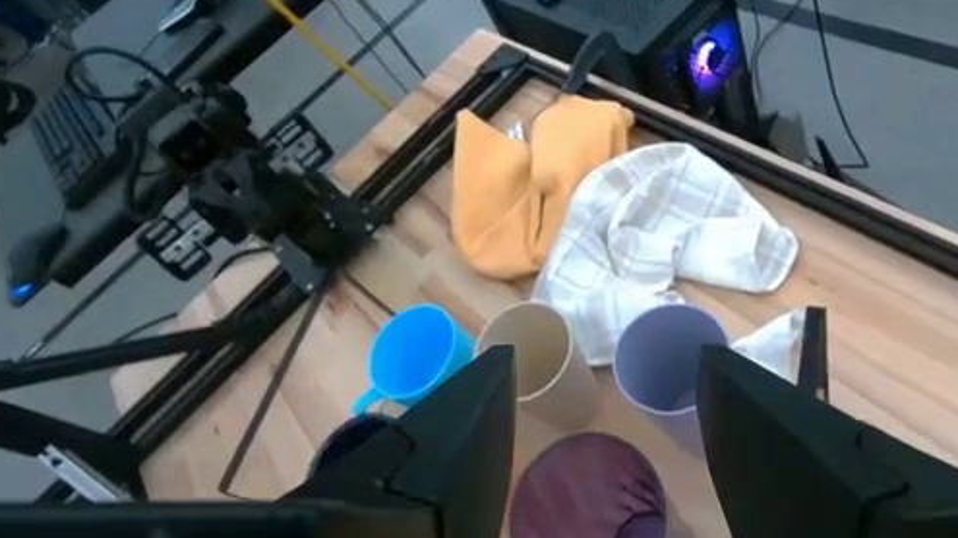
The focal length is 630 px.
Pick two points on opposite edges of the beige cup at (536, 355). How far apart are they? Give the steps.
True span ~ 11.6 cm
Endpoints: (501, 312), (589, 420)
Apparent span = sqrt((589 - 501)**2 + (420 - 312)**2) = 139 px
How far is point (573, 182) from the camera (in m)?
0.687
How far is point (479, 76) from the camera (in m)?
0.935
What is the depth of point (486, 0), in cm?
143.1
